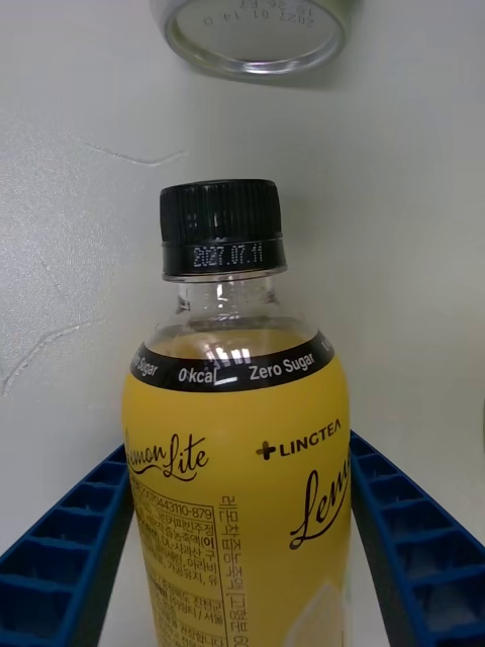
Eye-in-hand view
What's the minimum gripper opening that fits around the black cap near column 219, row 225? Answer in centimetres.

2.1 cm

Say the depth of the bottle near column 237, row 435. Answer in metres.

0.083 m

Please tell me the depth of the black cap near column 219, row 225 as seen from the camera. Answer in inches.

3.6 in

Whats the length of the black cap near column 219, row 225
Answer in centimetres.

3.0 cm

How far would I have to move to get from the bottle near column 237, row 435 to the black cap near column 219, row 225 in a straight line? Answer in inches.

1.8 in

